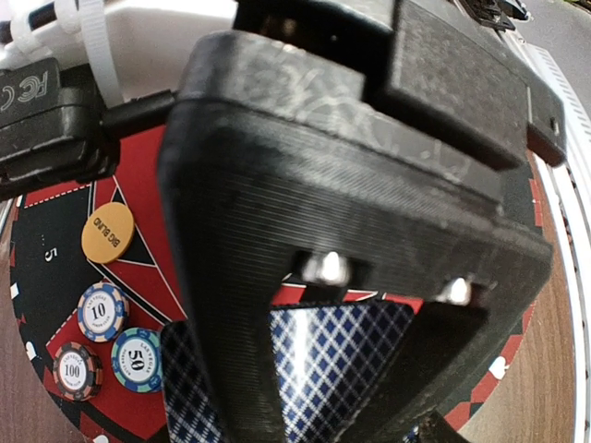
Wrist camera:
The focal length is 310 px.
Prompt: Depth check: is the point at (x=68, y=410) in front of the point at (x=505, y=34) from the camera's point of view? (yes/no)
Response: yes

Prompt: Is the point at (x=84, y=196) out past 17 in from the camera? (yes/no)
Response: no

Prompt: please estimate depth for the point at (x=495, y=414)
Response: Its depth is about 6 in.

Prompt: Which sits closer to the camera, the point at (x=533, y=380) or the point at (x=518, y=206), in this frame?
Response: Going with the point at (x=533, y=380).

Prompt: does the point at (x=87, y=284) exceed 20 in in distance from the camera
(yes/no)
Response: no

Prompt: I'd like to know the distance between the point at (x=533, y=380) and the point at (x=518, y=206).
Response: The distance is about 5 in.

